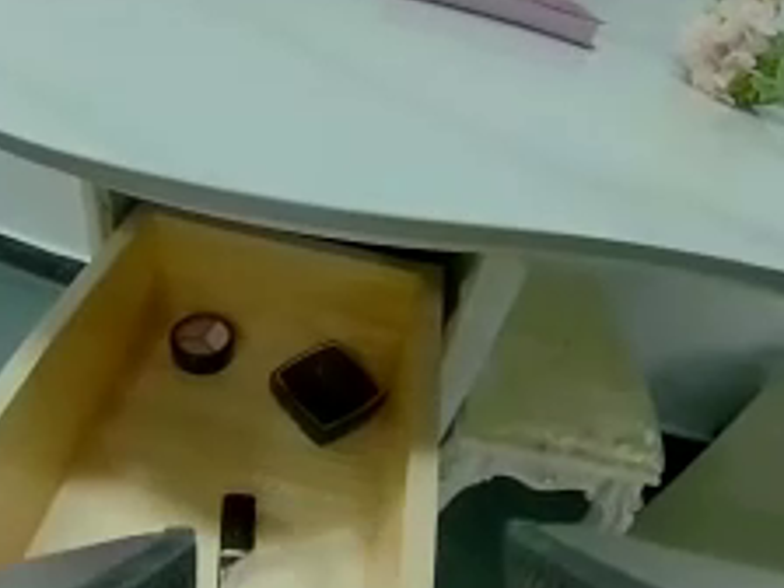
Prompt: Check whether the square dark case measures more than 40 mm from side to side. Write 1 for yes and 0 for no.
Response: 1

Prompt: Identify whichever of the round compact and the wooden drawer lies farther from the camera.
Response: the round compact

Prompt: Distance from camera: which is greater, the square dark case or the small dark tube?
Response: the square dark case

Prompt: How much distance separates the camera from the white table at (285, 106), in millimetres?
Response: 217 mm

